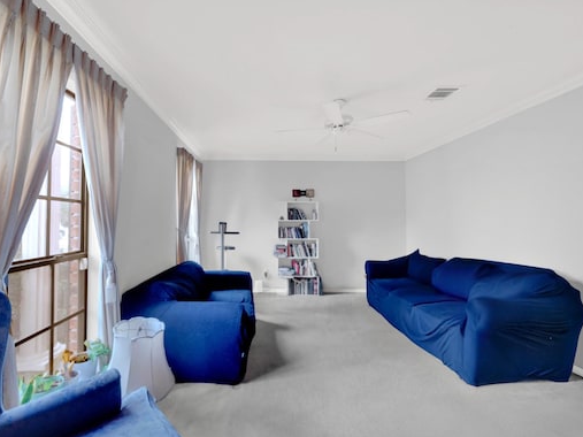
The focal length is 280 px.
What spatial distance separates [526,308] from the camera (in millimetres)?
2282

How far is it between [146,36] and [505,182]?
12.3 ft

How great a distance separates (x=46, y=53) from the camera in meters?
1.36

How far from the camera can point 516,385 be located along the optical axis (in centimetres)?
230

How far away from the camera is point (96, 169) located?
5.83 ft

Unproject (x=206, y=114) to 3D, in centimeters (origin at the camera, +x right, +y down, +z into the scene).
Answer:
(-99, -118, 318)

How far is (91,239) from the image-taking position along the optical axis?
198 centimetres

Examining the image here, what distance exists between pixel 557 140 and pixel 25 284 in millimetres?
4293

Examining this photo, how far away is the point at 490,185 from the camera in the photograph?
3.57m

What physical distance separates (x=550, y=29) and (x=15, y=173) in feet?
10.3

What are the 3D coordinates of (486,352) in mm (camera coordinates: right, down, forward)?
(1455, 1014, 2247)

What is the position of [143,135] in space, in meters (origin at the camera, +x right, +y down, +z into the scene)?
(-1.42, -0.79, 2.60)

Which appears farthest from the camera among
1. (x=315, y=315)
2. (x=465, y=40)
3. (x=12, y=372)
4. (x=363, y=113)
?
(x=315, y=315)

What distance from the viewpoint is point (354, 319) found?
3.82 m

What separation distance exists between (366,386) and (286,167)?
3.89 meters

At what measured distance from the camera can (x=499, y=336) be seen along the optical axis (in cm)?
225

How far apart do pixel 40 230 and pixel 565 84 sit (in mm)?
4234

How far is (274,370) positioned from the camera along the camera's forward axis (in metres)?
2.34

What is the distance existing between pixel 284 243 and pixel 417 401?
11.2 ft

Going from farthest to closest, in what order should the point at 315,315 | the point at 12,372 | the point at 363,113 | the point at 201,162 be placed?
the point at 201,162
the point at 315,315
the point at 363,113
the point at 12,372

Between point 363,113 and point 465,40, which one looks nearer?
point 465,40

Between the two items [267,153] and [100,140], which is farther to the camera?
[267,153]

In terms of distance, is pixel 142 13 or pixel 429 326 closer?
pixel 142 13
